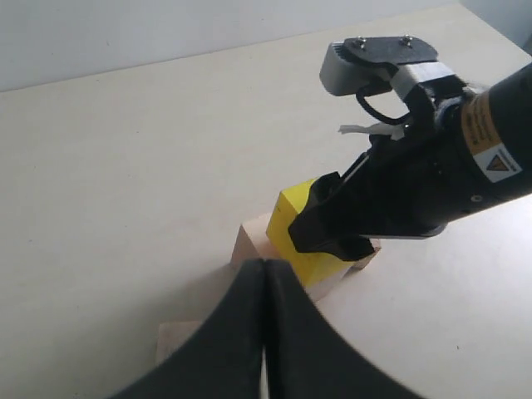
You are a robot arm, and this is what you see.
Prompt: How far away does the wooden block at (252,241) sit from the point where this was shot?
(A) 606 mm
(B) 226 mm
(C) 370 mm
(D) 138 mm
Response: (C) 370 mm

